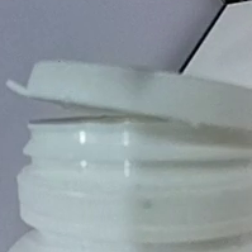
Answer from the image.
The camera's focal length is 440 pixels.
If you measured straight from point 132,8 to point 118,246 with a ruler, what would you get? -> 71 cm
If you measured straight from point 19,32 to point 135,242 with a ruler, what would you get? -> 60 cm
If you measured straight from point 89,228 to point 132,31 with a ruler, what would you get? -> 70 cm
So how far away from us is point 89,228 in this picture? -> 5 cm
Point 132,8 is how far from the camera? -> 73 cm
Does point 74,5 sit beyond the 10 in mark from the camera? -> Yes
